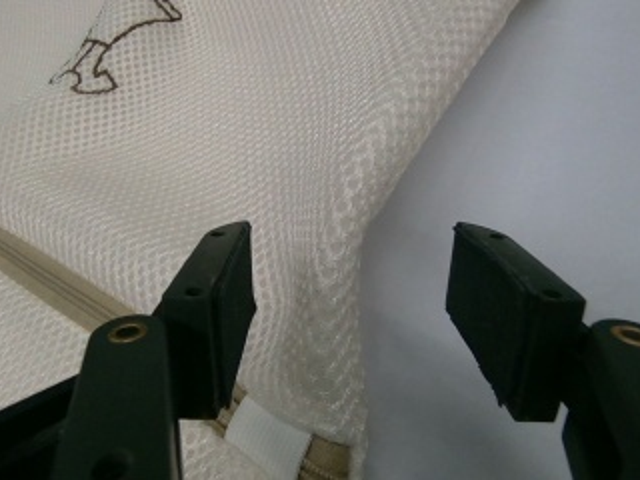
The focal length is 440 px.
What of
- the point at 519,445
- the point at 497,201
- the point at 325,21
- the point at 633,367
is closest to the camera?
the point at 633,367

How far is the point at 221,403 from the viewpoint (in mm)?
75

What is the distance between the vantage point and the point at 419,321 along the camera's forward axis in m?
0.140

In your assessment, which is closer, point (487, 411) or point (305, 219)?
point (487, 411)

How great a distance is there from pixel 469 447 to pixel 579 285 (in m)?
0.060

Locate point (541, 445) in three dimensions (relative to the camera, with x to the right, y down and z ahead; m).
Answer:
(0.059, 0.054, 0.115)

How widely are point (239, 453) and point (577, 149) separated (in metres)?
0.151

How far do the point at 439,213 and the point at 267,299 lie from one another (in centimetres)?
6.9

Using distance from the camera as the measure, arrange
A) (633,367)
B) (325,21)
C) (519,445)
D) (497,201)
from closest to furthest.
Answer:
(633,367)
(519,445)
(497,201)
(325,21)

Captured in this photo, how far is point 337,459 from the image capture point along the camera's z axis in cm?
9.6

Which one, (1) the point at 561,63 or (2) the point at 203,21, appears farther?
(2) the point at 203,21

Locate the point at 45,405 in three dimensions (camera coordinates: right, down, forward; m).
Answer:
(-0.041, 0.025, 0.063)

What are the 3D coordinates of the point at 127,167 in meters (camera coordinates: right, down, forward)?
(-0.091, -0.035, 0.203)

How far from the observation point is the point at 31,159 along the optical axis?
0.223 metres

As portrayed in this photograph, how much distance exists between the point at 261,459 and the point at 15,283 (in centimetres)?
14.4

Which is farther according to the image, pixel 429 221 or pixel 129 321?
pixel 429 221

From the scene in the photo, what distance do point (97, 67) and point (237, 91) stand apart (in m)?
0.096

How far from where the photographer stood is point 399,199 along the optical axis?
16.5 centimetres

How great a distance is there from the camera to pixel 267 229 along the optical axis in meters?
0.171

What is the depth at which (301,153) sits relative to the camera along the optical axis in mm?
184

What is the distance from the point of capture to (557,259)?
0.140m

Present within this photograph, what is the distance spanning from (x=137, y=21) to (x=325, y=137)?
0.149m

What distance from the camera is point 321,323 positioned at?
0.104m
